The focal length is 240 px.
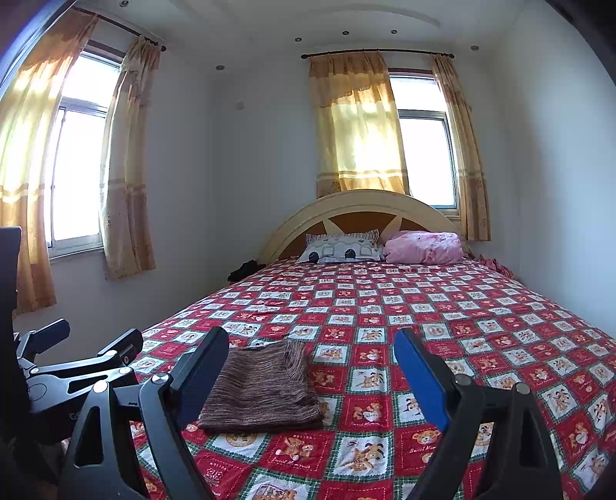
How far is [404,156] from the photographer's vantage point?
1.727 m

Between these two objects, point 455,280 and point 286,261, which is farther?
point 286,261

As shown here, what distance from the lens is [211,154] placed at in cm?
207.2

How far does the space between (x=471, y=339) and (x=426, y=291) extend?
1.352ft

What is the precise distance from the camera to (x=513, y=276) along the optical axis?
1485 mm

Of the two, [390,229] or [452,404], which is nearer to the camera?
[452,404]

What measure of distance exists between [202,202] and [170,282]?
2.711ft

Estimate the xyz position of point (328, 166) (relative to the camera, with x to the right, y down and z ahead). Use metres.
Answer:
(0.158, -0.836, 1.890)

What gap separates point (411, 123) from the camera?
1.745m

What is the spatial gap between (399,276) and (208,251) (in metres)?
1.705

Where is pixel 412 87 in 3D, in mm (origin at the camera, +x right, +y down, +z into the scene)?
(1004, -1733, 1660)

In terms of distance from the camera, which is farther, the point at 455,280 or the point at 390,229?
the point at 390,229

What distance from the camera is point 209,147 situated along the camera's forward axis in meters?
2.030

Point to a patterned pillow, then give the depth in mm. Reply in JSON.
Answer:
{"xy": [341, 248], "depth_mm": 1691}

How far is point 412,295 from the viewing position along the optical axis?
880mm

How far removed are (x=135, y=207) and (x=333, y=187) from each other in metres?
1.547

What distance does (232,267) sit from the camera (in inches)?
89.97

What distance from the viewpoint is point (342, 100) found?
1749mm
